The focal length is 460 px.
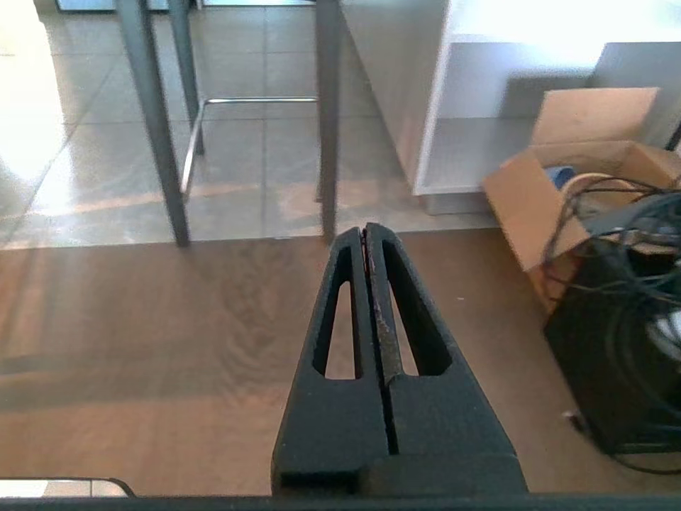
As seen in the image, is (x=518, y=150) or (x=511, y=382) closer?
(x=511, y=382)

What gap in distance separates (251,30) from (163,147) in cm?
141.2

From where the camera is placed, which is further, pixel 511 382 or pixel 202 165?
pixel 202 165

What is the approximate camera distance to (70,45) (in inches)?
73.48

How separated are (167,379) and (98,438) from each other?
0.449 ft

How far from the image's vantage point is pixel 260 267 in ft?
3.289

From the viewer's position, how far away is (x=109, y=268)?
987mm

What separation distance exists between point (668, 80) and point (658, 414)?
75.2 cm

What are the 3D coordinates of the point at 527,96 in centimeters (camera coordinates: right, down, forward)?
(51.0, -43.3, 125.5)

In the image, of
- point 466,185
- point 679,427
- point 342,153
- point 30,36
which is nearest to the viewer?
point 679,427

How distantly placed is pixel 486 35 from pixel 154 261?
80.8 cm

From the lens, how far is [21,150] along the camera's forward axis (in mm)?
1300

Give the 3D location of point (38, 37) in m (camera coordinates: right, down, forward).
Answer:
(-1.287, -0.927, 1.917)

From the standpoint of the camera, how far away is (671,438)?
692mm

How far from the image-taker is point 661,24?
0.891 metres

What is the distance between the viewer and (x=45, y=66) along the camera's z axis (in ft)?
5.622

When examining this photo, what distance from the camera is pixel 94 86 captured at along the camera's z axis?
1.604 meters

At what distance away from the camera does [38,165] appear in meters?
1.252

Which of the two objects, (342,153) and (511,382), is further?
(342,153)

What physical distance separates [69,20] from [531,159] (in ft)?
7.113

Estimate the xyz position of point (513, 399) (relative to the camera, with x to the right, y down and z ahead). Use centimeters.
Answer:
(30.3, 25.3, 80.1)

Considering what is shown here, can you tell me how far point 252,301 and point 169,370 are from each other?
20.9 centimetres

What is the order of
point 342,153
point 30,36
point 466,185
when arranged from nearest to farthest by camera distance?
point 466,185 → point 342,153 → point 30,36
